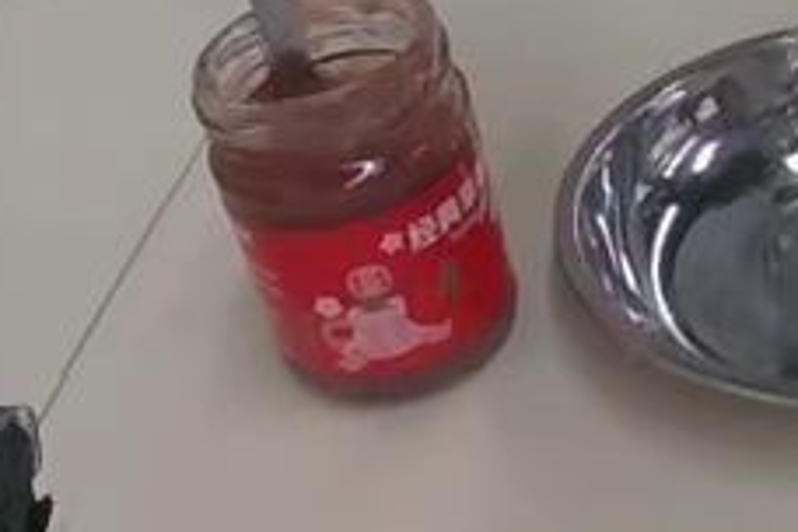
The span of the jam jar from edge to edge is 5 centimetres.
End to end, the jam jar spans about 9 centimetres.
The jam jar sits 28 centimetres from the camera.
